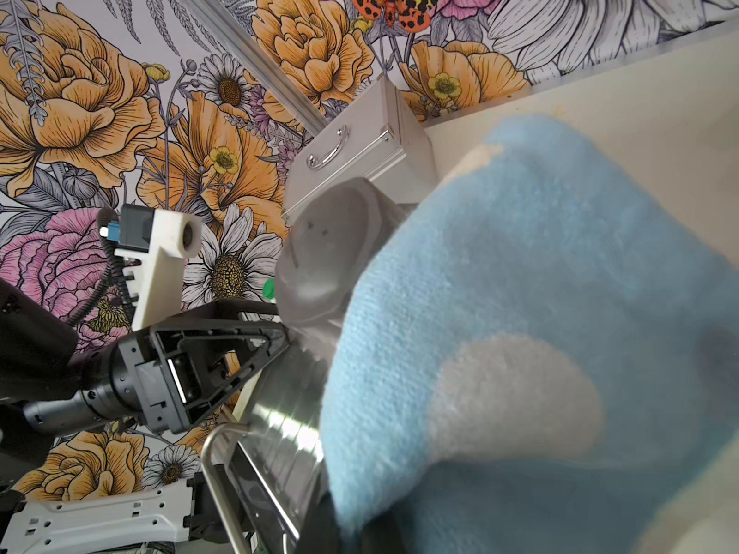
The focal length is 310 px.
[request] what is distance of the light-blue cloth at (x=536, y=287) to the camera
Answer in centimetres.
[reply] 8.9 cm
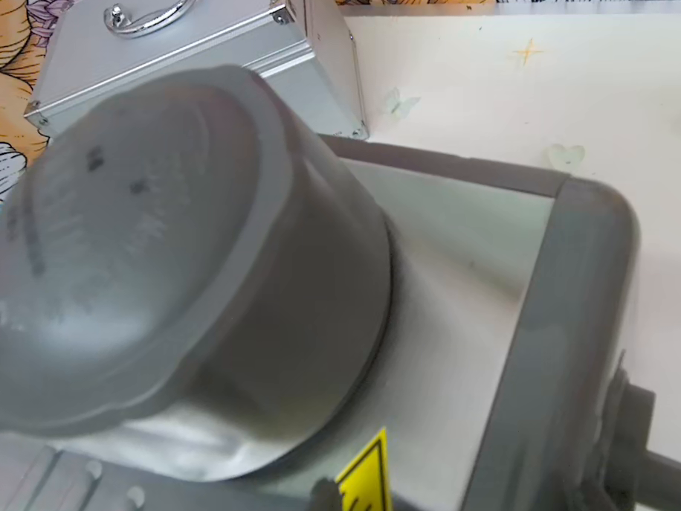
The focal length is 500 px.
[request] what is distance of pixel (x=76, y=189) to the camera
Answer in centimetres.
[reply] 10.3 cm
